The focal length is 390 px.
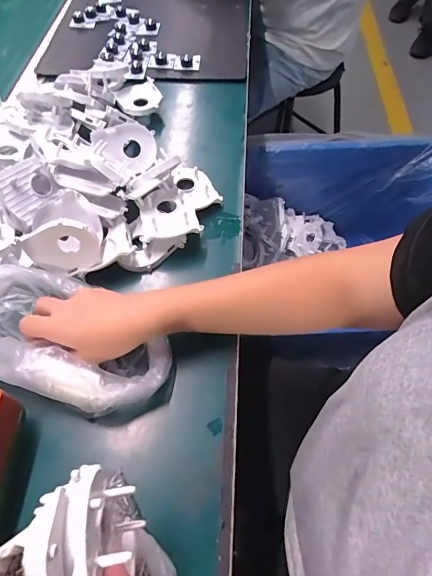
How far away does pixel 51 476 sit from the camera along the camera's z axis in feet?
1.155

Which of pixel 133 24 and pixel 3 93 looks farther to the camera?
pixel 133 24

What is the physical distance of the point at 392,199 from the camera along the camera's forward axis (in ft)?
2.795

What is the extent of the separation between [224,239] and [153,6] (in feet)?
2.107

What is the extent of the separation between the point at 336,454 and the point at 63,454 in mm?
238

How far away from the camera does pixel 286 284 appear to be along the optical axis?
0.380m

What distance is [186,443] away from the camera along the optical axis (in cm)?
36.8

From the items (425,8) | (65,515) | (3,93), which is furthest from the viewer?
(425,8)

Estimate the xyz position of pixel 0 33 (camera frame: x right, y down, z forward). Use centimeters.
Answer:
(-40.6, -47.9, 71.8)

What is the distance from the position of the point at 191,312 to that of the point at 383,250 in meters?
0.189

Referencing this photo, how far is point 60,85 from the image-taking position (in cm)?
55.2

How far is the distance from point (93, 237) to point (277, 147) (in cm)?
49.7

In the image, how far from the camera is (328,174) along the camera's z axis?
2.699ft

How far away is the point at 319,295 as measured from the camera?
1.244 feet

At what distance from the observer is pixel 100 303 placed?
1.248 feet

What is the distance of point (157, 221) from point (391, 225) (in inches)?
26.59

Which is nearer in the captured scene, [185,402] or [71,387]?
[71,387]

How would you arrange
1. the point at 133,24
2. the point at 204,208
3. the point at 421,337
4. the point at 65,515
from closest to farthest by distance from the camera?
the point at 65,515, the point at 421,337, the point at 204,208, the point at 133,24

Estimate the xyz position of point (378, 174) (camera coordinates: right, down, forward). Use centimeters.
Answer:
(33.9, -23.8, 81.3)

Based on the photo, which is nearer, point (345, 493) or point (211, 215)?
point (345, 493)

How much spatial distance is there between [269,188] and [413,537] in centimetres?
72.3

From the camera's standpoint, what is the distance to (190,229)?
451mm

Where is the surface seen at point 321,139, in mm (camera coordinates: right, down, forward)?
(210, -297, 772)
